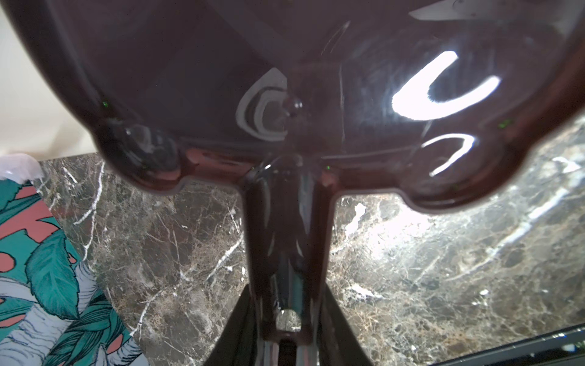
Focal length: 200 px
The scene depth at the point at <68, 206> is 38 centimetres.
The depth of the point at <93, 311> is 42 centimetres.
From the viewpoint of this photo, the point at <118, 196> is 31 centimetres away.
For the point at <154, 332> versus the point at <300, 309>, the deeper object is the point at <154, 332>.
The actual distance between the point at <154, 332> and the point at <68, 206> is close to 27 centimetres.
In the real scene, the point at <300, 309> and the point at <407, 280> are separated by 15 centimetres, point to point.
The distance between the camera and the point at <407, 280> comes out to 18 centimetres.
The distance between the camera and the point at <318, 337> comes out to 6 centimetres.
